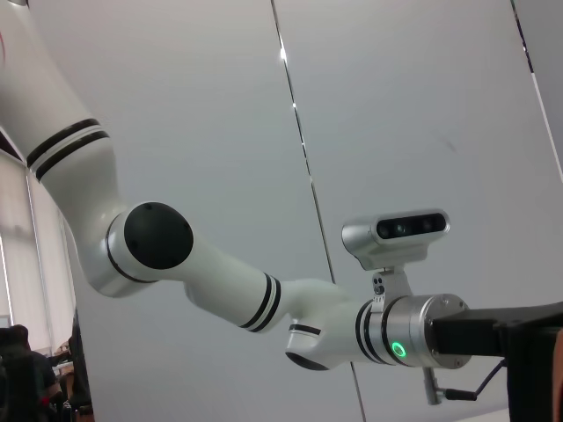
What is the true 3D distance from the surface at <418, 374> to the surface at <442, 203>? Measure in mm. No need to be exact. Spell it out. Two hundred seventy-five millimetres.
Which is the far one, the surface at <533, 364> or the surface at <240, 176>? The surface at <240, 176>.
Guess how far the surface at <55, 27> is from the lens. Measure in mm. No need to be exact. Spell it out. Eight hundred seventy-eight millimetres.
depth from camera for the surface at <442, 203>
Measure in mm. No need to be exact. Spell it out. Eight hundred seventy-two millimetres.
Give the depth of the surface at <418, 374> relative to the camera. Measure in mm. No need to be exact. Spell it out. Eight hundred thirty-one millimetres.
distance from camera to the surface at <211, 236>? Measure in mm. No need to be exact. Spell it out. Eight hundred forty-six millimetres.
